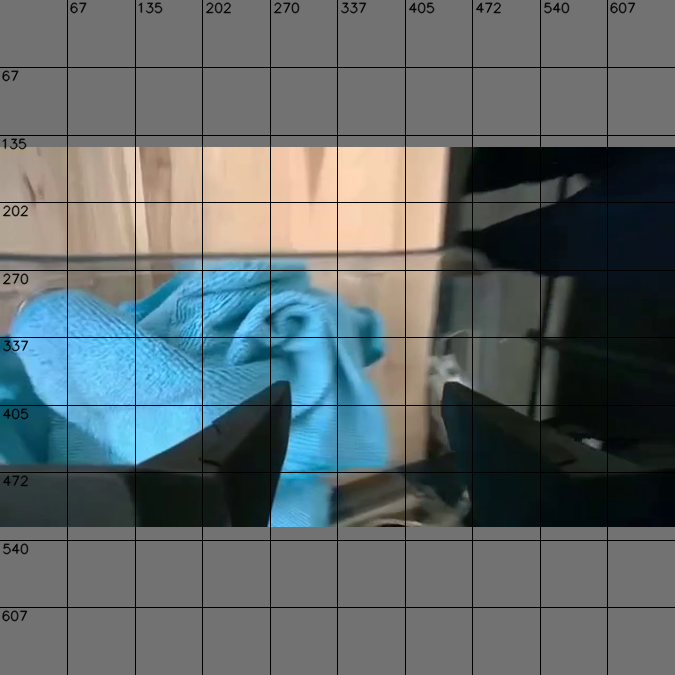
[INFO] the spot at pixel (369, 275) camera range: 278mm
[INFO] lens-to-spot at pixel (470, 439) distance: 88mm
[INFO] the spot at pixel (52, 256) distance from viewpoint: 184mm
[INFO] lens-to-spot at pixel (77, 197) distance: 183mm
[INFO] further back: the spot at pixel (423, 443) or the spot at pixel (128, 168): the spot at pixel (423, 443)
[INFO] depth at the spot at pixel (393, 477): 331mm
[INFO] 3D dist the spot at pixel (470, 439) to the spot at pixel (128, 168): 222mm
